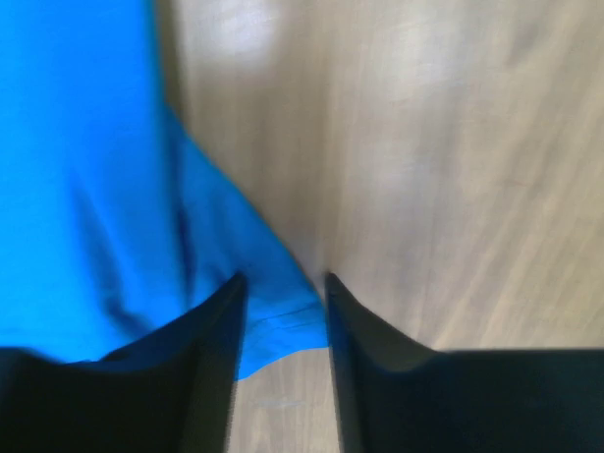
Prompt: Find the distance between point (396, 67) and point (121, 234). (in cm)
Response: 10 centimetres

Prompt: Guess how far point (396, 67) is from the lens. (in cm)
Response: 11 centimetres

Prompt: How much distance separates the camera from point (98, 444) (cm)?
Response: 5 centimetres

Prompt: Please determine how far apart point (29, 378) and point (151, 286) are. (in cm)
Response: 11 centimetres

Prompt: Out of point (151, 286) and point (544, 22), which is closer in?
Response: point (544, 22)

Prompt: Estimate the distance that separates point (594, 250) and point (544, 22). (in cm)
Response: 9 centimetres

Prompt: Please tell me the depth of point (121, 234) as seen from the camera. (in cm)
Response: 13 centimetres

